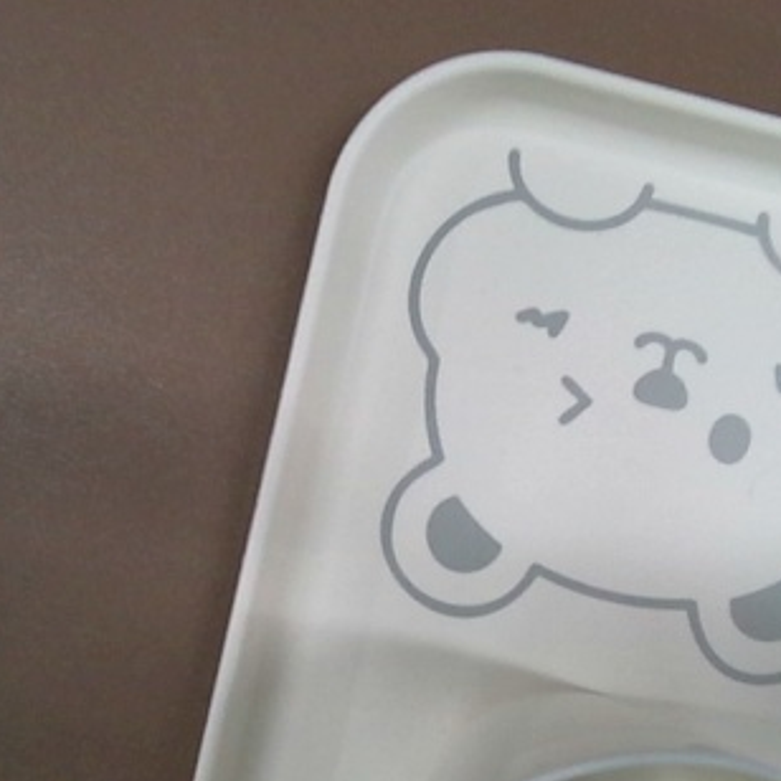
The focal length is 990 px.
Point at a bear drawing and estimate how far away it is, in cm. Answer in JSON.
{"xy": [655, 434], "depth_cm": 19.3}
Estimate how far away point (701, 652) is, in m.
0.195
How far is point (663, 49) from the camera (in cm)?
19.2
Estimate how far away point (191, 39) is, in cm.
19.0
